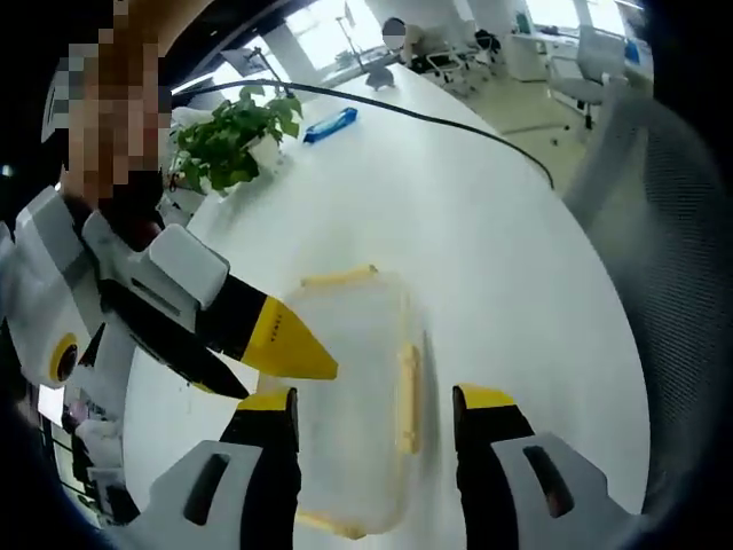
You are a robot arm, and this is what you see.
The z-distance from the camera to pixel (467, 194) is 273 mm.
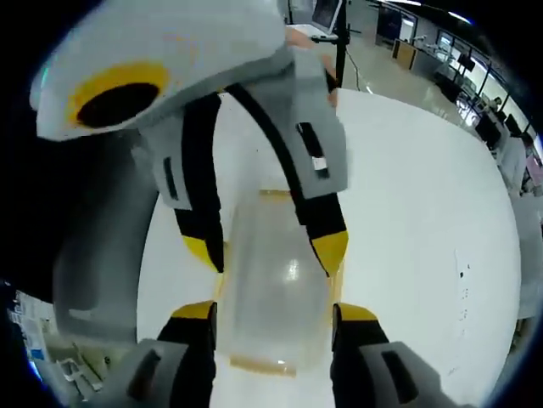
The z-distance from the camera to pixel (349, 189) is 261 mm.
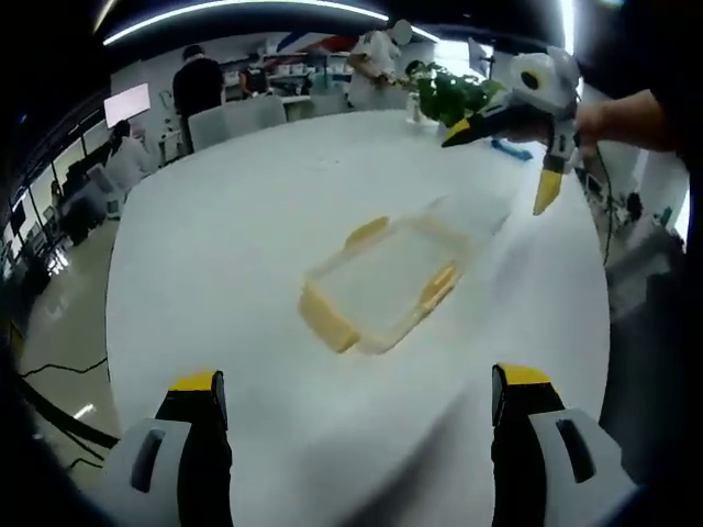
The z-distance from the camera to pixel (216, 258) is 251 mm.
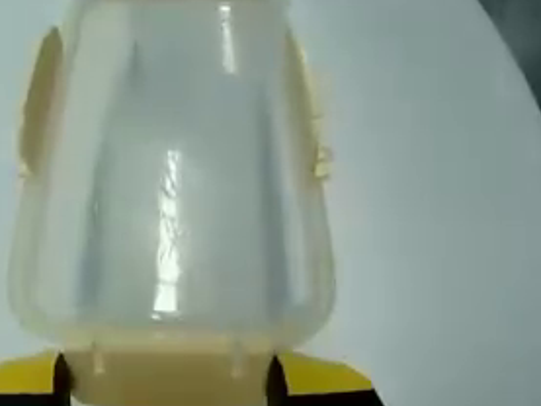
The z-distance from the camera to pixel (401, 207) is 257 mm.
